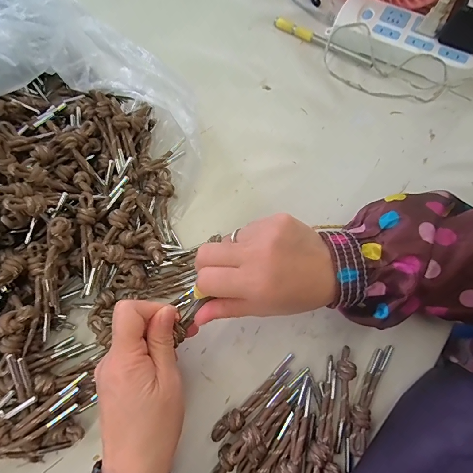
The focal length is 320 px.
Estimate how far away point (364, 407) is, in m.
0.260
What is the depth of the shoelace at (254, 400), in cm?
26.9
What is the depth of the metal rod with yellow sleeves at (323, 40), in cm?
42.6
